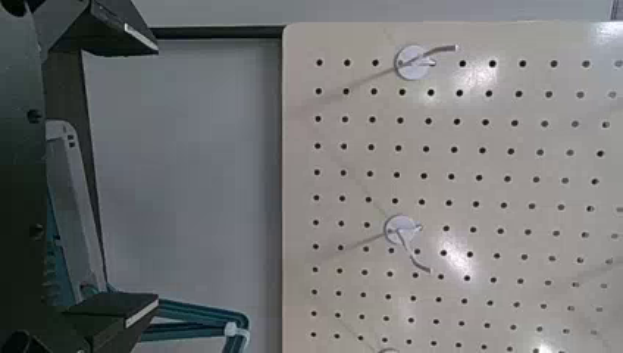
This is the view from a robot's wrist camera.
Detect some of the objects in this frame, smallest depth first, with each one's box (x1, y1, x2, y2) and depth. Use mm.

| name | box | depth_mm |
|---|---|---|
| white hook | [394, 44, 458, 81] | 322 |
| beige pegboard | [282, 22, 623, 353] | 343 |
| white hook | [383, 215, 432, 274] | 353 |

